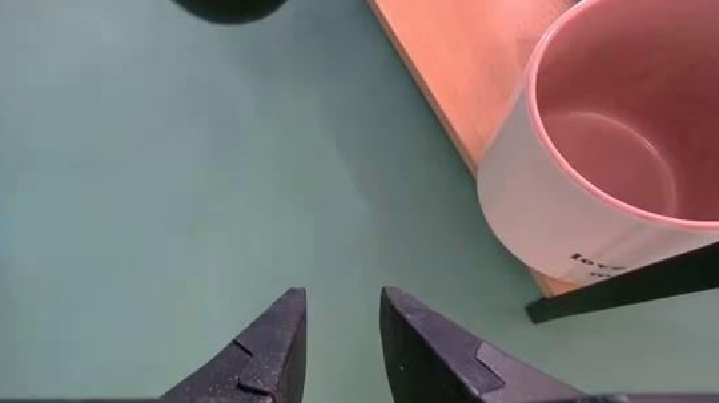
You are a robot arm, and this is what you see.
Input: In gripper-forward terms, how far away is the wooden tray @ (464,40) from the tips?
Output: 20.3 cm ahead.
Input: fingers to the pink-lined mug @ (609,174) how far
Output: Something like 18.1 cm.
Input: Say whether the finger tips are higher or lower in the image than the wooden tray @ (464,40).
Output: In the image, the finger tips appear lower than the wooden tray @ (464,40).
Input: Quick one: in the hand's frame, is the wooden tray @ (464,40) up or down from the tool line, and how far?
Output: Looks like 7.7 cm up.
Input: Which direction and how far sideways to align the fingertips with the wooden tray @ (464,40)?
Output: Roughly 8.5 cm to the right for the wooden tray @ (464,40).
